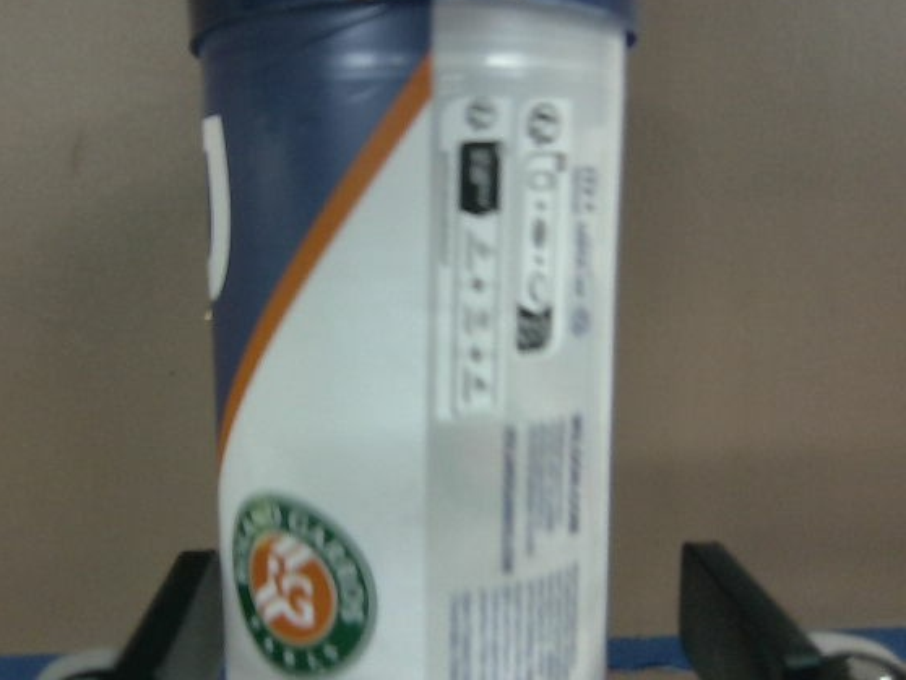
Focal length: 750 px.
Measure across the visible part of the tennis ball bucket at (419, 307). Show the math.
Real span: about 6.6 cm
Opposite edges: (210, 290), (614, 290)
Span in the image = 614 - 210 = 404 px
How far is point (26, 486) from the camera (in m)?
0.185
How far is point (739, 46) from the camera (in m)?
0.180
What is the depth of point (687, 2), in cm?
17.9
